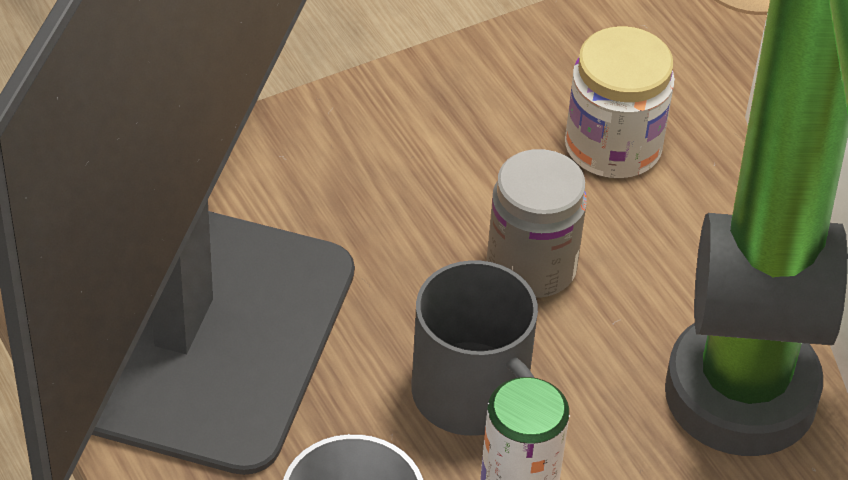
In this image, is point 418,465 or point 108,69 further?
point 418,465

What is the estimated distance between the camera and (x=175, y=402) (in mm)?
1559

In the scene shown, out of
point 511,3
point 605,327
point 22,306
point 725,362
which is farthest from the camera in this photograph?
point 511,3

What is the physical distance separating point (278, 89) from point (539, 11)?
0.920 m

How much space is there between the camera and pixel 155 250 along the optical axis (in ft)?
4.615

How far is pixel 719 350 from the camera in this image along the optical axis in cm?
152.5

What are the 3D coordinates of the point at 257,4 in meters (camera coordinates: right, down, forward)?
(-0.114, -0.161, 1.502)

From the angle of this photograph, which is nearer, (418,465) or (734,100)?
(418,465)

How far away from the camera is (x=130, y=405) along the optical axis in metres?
1.555

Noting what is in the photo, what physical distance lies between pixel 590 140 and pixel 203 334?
0.341 metres

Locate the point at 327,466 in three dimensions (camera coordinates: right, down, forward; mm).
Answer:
(-63, 148, 1435)

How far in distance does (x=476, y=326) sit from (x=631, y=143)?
20.8 centimetres

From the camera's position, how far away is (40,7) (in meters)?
2.812

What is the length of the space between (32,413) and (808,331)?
1.735 feet

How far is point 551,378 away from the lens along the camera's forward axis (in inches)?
62.94

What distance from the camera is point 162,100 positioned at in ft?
4.401

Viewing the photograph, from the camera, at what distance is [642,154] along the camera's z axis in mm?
1710

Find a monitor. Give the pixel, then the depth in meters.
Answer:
(135, 218), 1.347 meters
